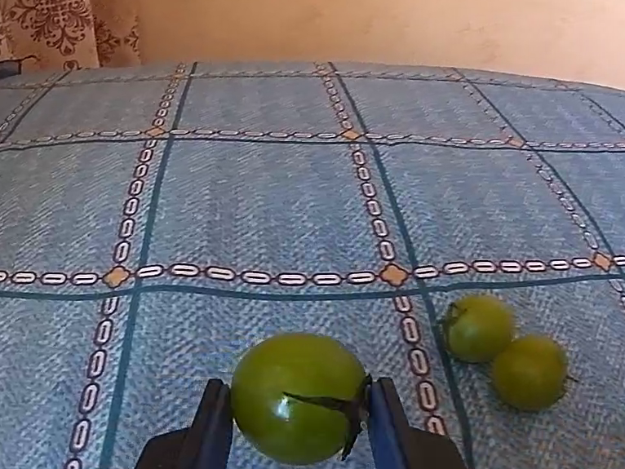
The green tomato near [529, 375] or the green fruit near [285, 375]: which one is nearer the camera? The green fruit.
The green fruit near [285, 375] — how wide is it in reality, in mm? Roughly 26 millimeters.
